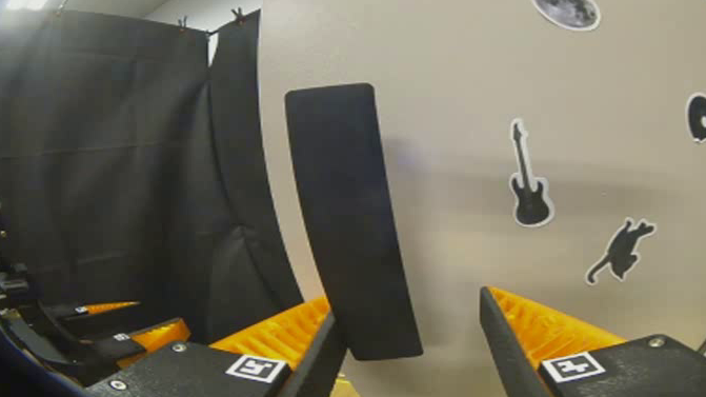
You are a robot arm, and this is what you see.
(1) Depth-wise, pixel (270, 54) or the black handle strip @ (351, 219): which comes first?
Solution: The black handle strip @ (351, 219)
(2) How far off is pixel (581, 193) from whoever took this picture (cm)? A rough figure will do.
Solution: Approximately 13 centimetres
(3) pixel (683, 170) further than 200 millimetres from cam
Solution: No
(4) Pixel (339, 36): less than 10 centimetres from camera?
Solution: No
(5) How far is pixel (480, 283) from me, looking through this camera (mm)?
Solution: Approximately 146 millimetres
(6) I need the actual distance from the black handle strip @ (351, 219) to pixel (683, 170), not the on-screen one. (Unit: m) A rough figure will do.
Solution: Approximately 0.17 metres
